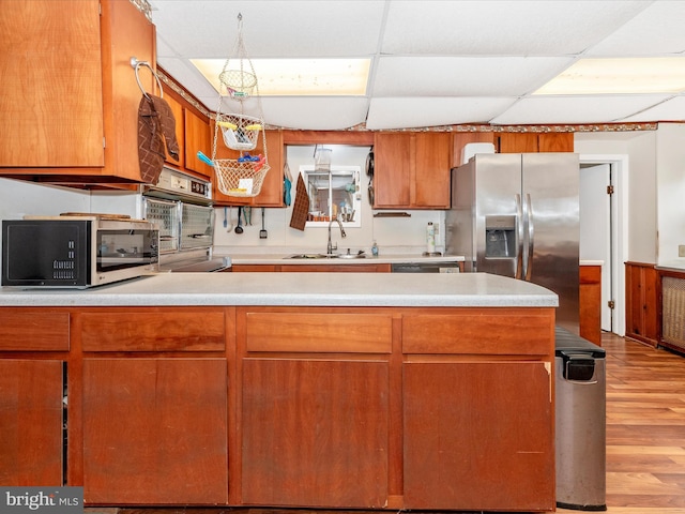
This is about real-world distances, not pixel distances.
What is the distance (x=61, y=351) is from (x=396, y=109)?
291cm

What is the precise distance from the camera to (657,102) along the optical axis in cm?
349

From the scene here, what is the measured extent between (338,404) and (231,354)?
431 millimetres

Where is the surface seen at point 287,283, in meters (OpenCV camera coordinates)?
(-0.24, 0.11, 1.87)

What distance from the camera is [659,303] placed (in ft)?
13.3

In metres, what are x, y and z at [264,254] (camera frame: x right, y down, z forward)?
(-0.80, -0.03, 4.44)

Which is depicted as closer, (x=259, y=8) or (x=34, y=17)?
(x=34, y=17)

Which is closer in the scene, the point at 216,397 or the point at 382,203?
the point at 216,397

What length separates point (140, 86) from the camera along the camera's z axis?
187 centimetres

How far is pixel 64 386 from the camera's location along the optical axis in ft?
5.20

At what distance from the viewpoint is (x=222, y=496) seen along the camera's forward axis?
1585mm

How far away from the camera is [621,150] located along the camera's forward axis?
453 centimetres

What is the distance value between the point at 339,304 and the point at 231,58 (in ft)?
5.80

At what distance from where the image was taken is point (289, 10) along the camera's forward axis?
6.85 ft

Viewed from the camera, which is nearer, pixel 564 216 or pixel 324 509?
pixel 324 509

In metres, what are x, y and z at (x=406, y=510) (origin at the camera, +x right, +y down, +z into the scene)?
(0.24, 0.94, 1.62)

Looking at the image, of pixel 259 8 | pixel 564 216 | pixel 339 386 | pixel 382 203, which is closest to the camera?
pixel 339 386

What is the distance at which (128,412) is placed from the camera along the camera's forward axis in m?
1.58

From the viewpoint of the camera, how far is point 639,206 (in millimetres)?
4379

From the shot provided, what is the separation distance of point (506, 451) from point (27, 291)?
188 centimetres

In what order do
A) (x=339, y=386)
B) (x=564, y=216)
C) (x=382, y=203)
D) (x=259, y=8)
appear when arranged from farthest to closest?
(x=382, y=203)
(x=564, y=216)
(x=259, y=8)
(x=339, y=386)

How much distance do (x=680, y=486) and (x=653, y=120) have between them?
346 centimetres

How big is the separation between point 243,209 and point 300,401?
3109 mm
